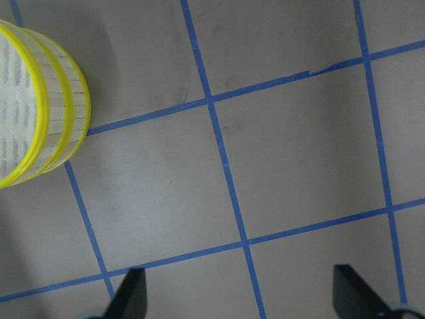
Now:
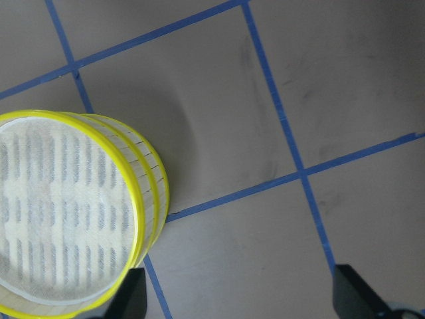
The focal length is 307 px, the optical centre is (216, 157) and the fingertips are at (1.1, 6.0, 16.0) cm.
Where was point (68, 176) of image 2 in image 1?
out of view
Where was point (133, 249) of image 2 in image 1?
[34, 139]
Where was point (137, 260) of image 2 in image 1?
[46, 156]
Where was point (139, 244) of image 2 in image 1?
[41, 135]
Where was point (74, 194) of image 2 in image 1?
out of view
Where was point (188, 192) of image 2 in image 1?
[108, 109]
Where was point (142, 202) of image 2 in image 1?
[47, 98]
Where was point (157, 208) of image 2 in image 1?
[70, 113]
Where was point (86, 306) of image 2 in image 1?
out of view
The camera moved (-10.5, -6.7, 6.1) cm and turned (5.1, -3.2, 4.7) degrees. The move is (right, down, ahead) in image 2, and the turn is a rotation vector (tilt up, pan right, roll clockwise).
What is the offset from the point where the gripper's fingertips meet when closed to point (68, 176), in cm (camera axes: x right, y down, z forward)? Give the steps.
Same point in image 1: out of view, so can't triangulate
Depth ~ 33.9 cm
Right of the camera = (x - centre x) * depth / focal length = (68 - 216) * 33.9 / 307 = -16.3 cm
Down from the camera = (y - centre y) * depth / focal length = (176 - 157) * 33.9 / 307 = 2.1 cm
Offset = (right, down, depth) - fingertips = (-16.3, 2.1, 33.9) - (1.1, 6.0, 16.0) = (-17.4, -3.9, 17.9) cm
Between the fingers? no
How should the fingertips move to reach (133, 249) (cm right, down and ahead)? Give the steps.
Same point in image 1: (34, 139)
Lens distortion: small
With the camera's turn undone = (34, 139) rotated by (-5.1, 3.2, -4.7) degrees = (57, 180)
Shift in x = 57 - 133 = -76 px
Pixels from centre = 57 - 216 = -159 px
Depth = (focal length * move right - pixels from centre * move ahead) / shift = (307 * (-10.5) - (-159) * 6.1) / (-76) = (-3223.5 - (-969.9)) / (-76) = -2253.6 / (-76) = 29.7 cm
Right of the camera = (x - centre x) * depth / focal length = (133 - 216) * 29.7 / 307 = -8.0 cm
Down from the camera = (y - centre y) * depth / focal length = (249 - 157) * 29.7 / 307 = 8.9 cm
Offset = (right, down, depth) - fingertips = (-8.0, 8.9, 29.7) - (1.1, 6.0, 16.0) = (-9.1, 2.9, 13.7) cm
Between the fingers? no
